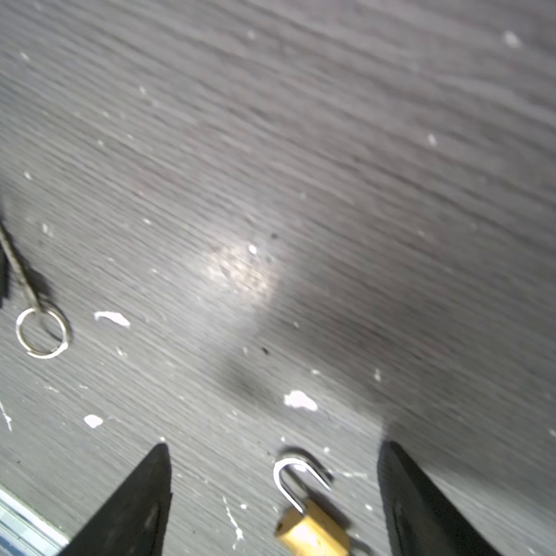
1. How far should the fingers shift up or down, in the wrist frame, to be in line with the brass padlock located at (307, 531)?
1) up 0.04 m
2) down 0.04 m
2
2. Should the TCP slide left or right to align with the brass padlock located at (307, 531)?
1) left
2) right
2
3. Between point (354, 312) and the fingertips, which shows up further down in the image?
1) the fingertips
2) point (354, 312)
1
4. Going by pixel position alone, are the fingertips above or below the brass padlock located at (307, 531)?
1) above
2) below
1
